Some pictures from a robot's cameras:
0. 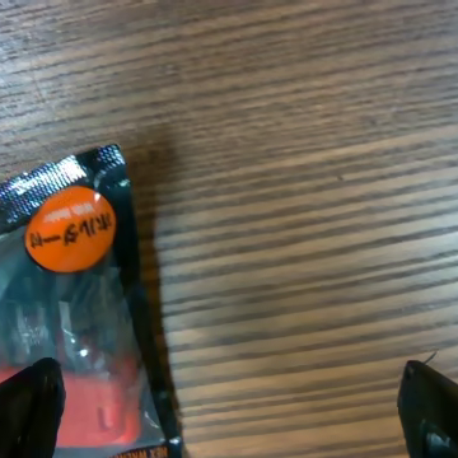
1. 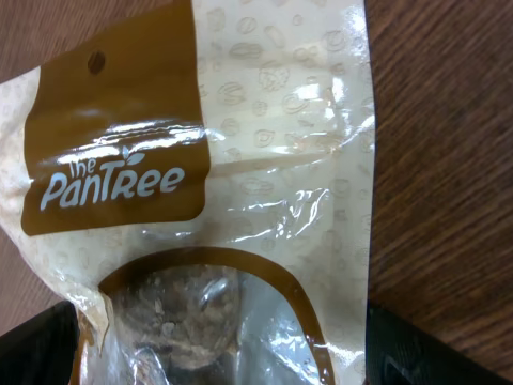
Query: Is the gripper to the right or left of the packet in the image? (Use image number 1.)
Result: right
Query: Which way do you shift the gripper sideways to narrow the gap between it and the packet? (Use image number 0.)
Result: left
